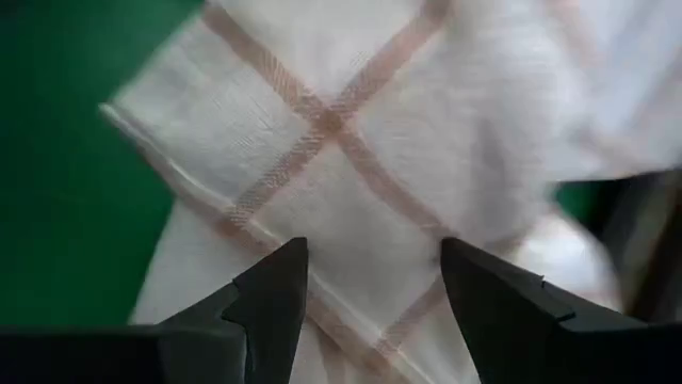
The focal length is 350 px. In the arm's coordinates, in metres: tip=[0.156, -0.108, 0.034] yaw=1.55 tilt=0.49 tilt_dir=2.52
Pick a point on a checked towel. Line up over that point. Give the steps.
Checked towel: pixel (352, 160)
Where the gripper would land: (365, 248)
Error right in the picture ≈ -0.006 m
Error up in the picture ≈ 0.030 m
Picture right, in the arm's axes = (cos(yaw), sin(yaw)) = (cos(1.55), sin(1.55)) = (0.021, 1.000)
Picture up, in the arm's axes = (-sin(yaw), cos(yaw)) = (-1.000, 0.021)
Move = error right × picture right + error up × picture up = -0.006 × (0.021, 1.000) + 0.030 × (-1.000, 0.021) = (-0.030, -0.005) m
Goal = tip + move = (0.156, -0.108) + (-0.030, -0.005) = (0.126, -0.113) m
Distance to move = √((-0.030)² + (-0.005)²) = 0.030 m
Lined up before moving (within 0.02 m)? 0.030 ≥ 0.02, so no
